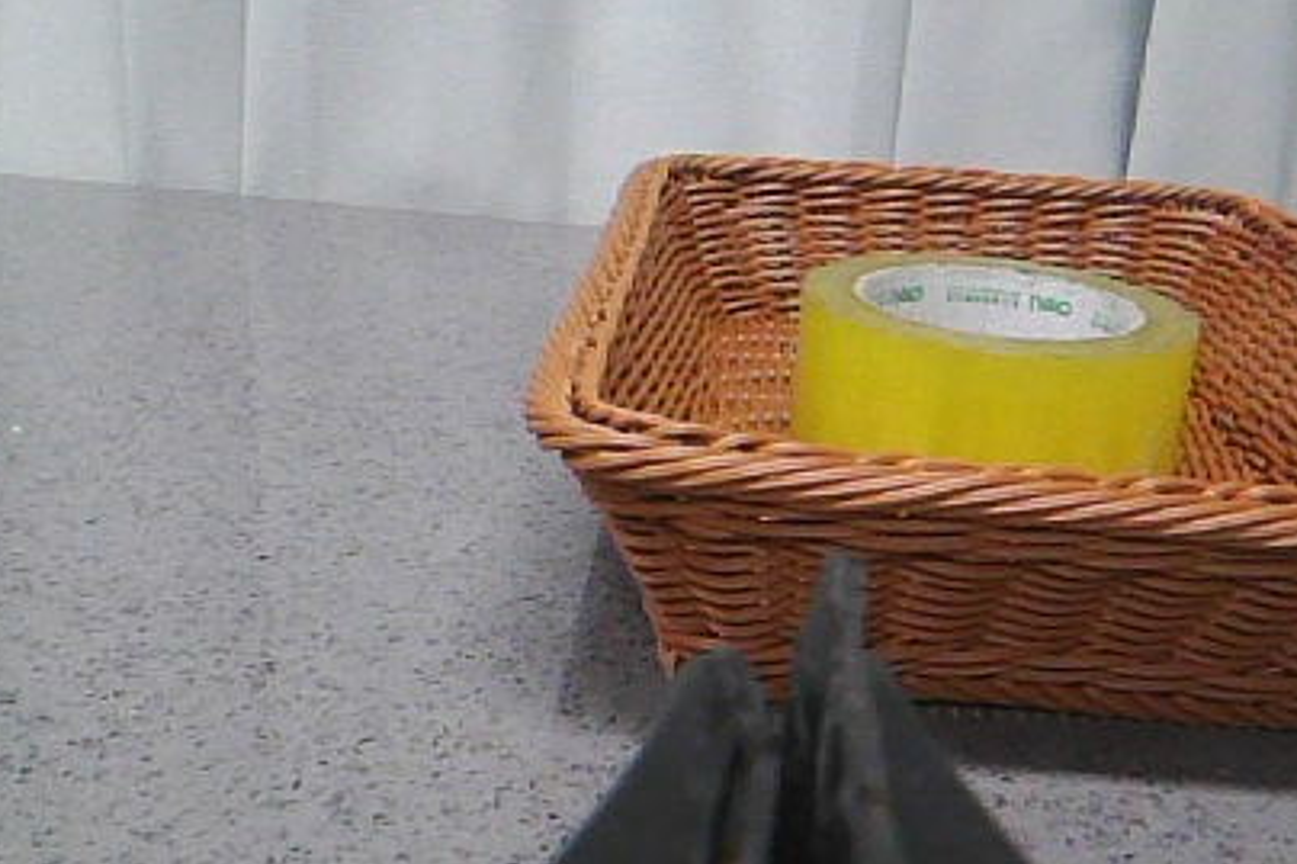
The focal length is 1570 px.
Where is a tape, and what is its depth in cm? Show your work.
Pixel: (951, 354)
Edge pixels: (801, 344), (1188, 376)
Span in the image = sqrt((1188 - 801)^2 + (376 - 344)^2) = 388 px
Actual span ≈ 10.3 cm
Depth = focal length * actual span / span in the image = 1570 * 10.3 / 388 = 41.7 cm
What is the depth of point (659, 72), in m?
0.77
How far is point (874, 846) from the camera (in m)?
0.09
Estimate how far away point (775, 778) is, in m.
0.11
